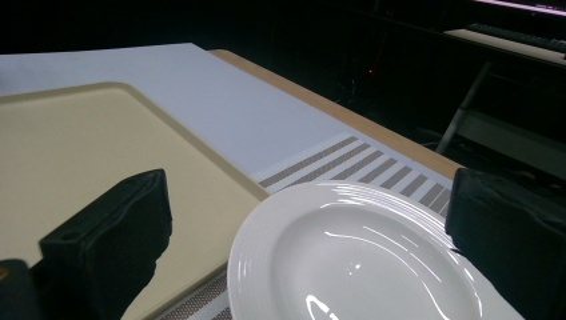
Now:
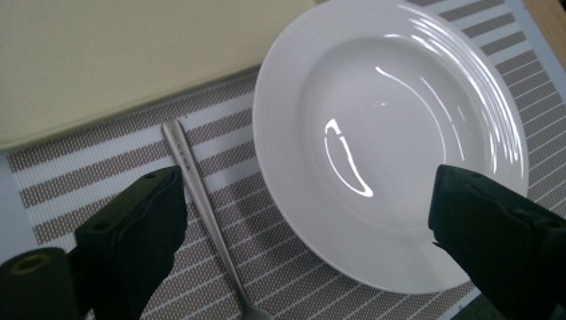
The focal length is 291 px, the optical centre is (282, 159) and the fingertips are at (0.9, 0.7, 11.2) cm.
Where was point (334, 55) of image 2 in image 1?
[287, 234]
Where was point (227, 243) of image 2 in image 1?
out of view
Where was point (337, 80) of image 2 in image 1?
[299, 254]
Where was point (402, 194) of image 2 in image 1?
out of view
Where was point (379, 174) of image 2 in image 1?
out of view
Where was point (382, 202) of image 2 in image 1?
out of view
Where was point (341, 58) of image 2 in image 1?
[294, 234]
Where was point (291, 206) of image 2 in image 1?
out of view
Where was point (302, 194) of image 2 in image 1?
out of view
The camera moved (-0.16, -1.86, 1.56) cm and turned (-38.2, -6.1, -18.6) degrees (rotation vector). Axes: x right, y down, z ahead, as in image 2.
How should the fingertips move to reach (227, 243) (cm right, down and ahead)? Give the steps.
In image 1: out of view, so can't triangulate
Estimated depth ≈ 18.6 cm
Right of the camera = (x - centre x) × depth / focal length = (227 - 282) × 18.6 / 291 = -3.5 cm
Down from the camera = (y - centre y) × depth / focal length = (243 - 159) × 18.6 / 291 = 5.4 cm
From the fingertips = (right, down, depth) - fingertips = (-3.5, 5.4, 18.6) - (0.9, 0.7, 11.2) = (-4.4, 4.7, 7.4) cm
If I closed now, would that point be between the fingertips? no
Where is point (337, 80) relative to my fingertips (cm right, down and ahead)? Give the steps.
In image 1: (299, 254)
Lens distortion: small
Without the rotation = (299, 254) rotated by (38.2, 6.1, 18.6) degrees = (332, 62)
Disparity in y = 62 - 80 = -18 px
Pixels from centre = 62 - 159 = -97 px
Depth = (focal length × move down - pixels from centre × move ahead) / disparity = (291 × (-1.86) - (-97) × 1.56) / (-18) = (-541.26 - (-151.32)) / (-18) = -389.94 / (-18) = 21.7 cm
Right of the camera = (x - centre x) × depth / focal length = (337 - 282) × 21.7 / 291 = 4.1 cm
Down from the camera = (y - centre y) × depth / focal length = (80 - 159) × 21.7 / 291 = -5.9 cm
From the fingertips = (right, down, depth) - fingertips = (4.1, -5.9, 21.7) - (0.9, 0.7, 11.2) = (3.2, -6.6, 10.5) cm
If I closed now, would that point be between the fingertips? no
